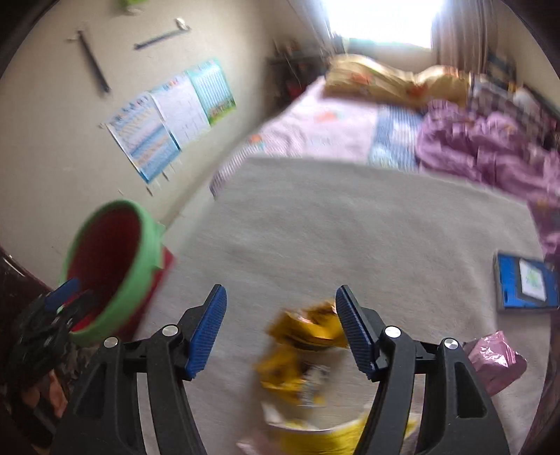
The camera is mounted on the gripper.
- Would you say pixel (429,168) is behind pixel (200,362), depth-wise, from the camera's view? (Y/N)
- Y
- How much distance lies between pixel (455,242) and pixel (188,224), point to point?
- 60 inches
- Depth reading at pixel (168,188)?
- 56 inches
